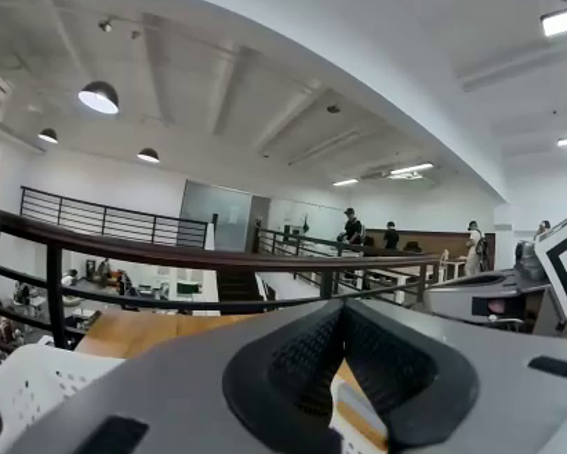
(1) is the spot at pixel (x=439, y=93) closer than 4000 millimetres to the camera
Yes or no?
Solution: yes
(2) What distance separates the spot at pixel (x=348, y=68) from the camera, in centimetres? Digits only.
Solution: 103.3
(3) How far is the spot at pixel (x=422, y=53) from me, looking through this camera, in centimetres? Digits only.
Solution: 141.4
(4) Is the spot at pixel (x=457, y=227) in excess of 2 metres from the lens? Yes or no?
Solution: yes
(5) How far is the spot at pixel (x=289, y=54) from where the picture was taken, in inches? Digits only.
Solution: 38.9
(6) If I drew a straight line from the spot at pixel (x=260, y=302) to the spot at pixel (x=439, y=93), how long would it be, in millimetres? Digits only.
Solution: 2566
